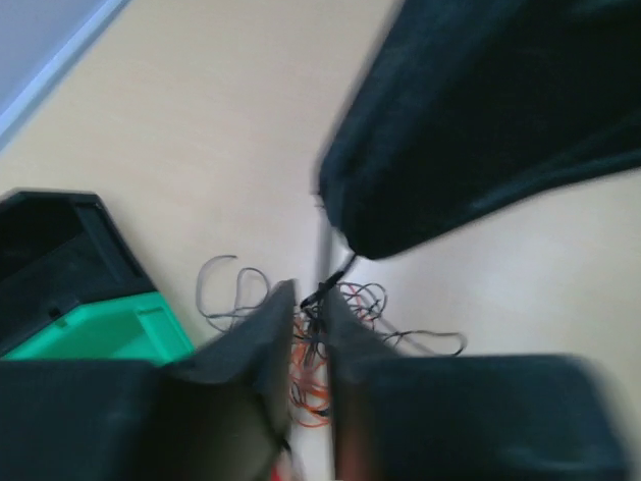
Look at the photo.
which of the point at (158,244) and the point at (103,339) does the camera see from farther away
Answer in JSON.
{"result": "point at (158,244)"}
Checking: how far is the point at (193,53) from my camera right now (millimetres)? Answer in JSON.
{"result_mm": 473}
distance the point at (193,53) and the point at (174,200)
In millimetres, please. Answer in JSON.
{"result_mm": 198}
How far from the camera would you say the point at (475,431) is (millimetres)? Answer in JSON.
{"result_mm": 30}
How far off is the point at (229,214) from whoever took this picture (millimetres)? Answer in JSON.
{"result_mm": 388}
